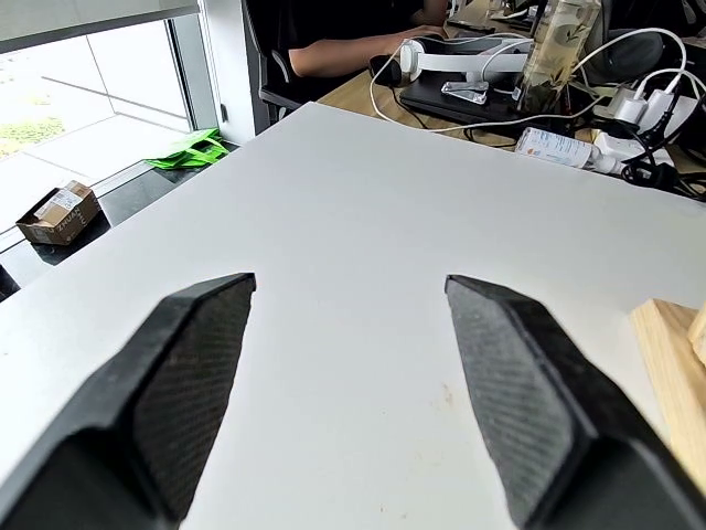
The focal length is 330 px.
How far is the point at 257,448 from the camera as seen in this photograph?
0.187m

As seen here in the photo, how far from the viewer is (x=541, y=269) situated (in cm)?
31.2

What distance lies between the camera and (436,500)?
0.178m

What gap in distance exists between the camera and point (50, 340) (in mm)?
222

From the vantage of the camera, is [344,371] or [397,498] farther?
[344,371]

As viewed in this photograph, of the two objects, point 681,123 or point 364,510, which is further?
point 681,123

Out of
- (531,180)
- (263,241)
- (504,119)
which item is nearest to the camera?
(263,241)

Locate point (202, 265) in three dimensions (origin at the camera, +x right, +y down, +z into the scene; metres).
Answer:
(-0.125, -0.007, 0.281)

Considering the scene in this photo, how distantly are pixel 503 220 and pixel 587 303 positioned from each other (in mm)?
118

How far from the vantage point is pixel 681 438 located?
209 mm

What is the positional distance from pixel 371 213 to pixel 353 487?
24.9 cm

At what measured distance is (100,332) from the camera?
0.751ft

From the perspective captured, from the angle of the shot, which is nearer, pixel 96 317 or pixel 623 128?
pixel 96 317

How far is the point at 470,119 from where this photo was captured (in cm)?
54.2

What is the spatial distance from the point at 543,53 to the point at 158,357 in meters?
0.625

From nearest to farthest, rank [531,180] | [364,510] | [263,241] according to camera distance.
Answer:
[364,510]
[263,241]
[531,180]

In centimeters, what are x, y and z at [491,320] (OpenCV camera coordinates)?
(3.0, 1.0, 7.1)

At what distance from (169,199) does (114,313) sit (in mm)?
145

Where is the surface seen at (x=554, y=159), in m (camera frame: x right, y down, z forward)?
(0.280, -0.157, 0.461)

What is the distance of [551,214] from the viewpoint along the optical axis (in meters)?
0.377

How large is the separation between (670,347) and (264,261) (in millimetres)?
319

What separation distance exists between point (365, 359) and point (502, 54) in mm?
587

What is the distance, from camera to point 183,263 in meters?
0.282
